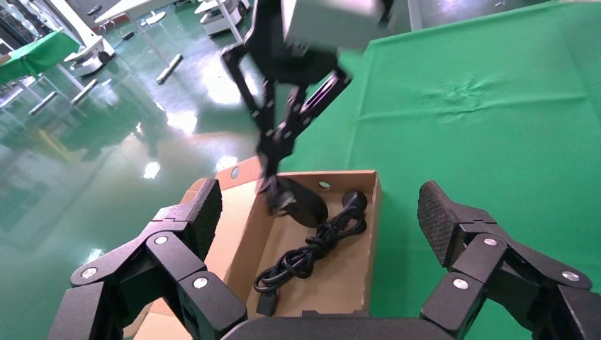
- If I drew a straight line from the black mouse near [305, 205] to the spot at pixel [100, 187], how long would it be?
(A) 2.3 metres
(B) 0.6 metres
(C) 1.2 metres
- A
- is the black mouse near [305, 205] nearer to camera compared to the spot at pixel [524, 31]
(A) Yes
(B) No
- A
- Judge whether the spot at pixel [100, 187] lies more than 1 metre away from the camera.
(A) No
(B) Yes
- B
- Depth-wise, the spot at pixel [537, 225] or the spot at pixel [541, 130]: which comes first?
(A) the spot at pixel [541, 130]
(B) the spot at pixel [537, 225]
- B
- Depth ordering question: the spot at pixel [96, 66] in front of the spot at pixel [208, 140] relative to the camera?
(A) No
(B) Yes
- A
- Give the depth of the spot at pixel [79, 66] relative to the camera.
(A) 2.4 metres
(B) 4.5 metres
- B
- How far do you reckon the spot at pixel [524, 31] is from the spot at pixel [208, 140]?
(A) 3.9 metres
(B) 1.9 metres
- B
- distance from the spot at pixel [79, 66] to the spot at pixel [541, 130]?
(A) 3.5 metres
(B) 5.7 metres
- B
